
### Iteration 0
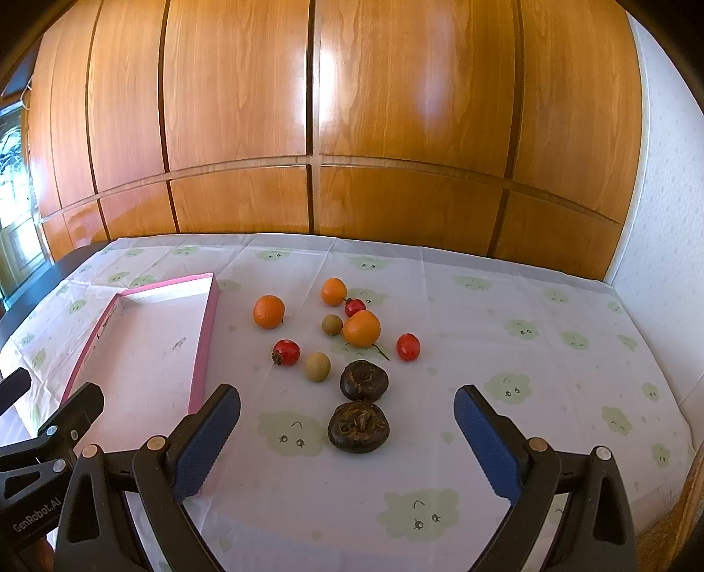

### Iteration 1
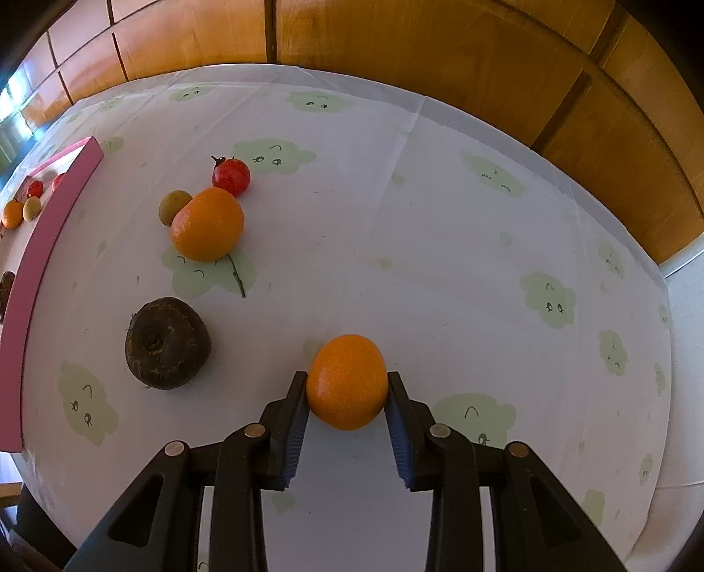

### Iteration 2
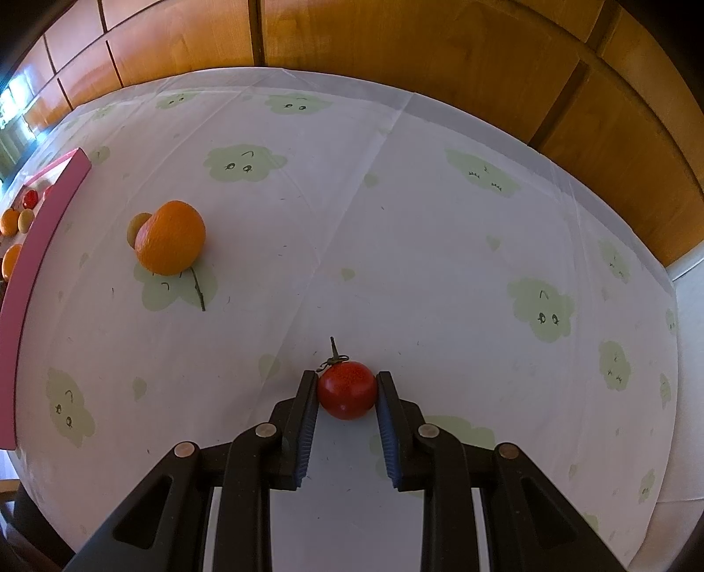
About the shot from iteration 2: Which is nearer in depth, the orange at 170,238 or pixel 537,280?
The orange at 170,238

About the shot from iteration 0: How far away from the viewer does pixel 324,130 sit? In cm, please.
41.9 centimeters

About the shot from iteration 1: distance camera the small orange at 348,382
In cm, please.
9.6 centimeters

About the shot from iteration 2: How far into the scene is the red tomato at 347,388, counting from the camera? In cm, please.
10.2 centimeters

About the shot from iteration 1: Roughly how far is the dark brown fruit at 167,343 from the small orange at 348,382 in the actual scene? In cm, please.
8.1 centimeters

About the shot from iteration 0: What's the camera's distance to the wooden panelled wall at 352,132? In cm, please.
41.4 centimeters

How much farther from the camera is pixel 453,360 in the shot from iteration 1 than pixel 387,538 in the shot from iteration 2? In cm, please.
4.1 centimeters

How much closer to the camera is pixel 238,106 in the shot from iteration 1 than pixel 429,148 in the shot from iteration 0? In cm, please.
21.7 centimeters

